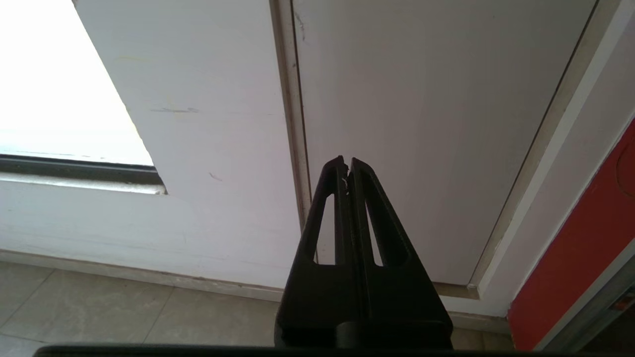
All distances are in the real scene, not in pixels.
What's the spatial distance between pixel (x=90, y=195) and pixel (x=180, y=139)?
48.1 cm
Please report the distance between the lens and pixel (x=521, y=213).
77.5 cm
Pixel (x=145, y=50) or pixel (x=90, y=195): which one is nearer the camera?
Pixel (x=145, y=50)
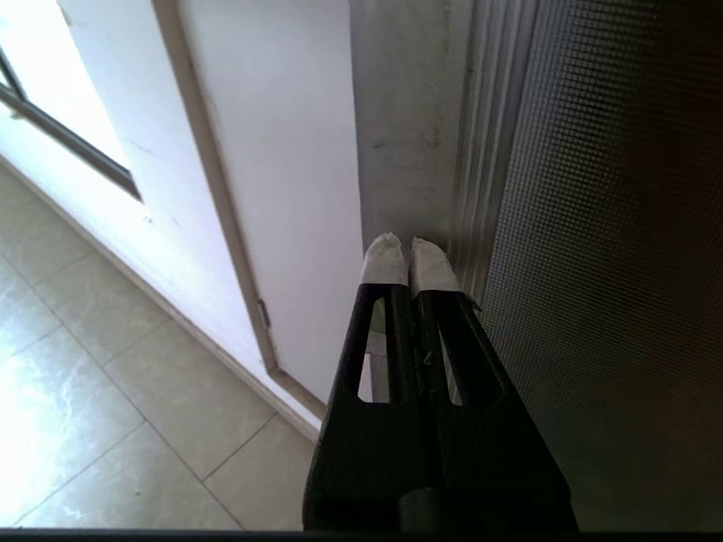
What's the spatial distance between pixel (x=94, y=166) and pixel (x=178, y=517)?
108.1 cm
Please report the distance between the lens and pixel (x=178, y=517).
130.1 cm
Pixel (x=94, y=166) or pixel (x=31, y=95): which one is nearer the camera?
Pixel (x=94, y=166)
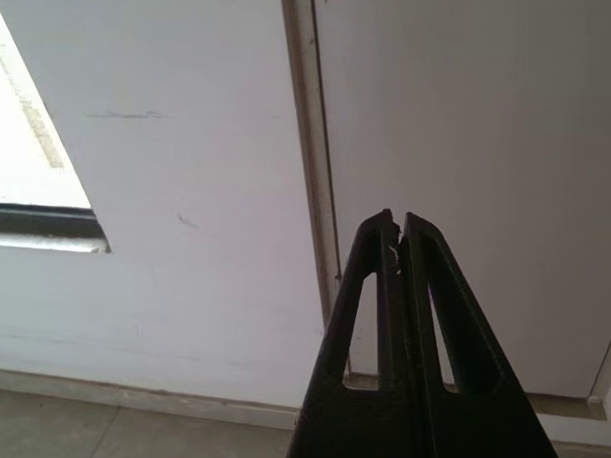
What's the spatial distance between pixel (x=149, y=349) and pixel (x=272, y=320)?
34.0 cm
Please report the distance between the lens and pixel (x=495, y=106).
70.3 cm
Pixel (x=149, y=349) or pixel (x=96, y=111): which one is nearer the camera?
Pixel (x=96, y=111)
